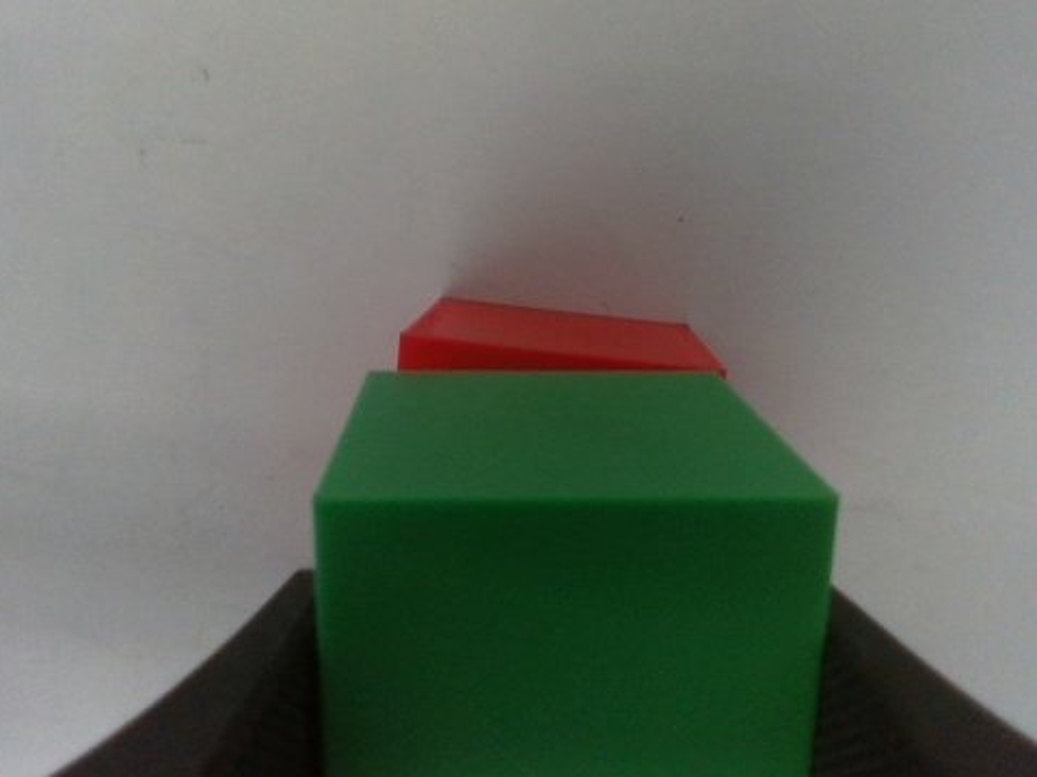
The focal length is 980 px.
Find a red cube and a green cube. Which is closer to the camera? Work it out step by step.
Red cube: pixel (556, 342), depth ≈ 16.5 cm
Green cube: pixel (573, 564), depth ≈ 9.8 cm
Comparison: 9.8 < 16.5
Closer: green cube
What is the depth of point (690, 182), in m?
0.18
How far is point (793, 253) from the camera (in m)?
0.19
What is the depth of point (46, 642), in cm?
21.6
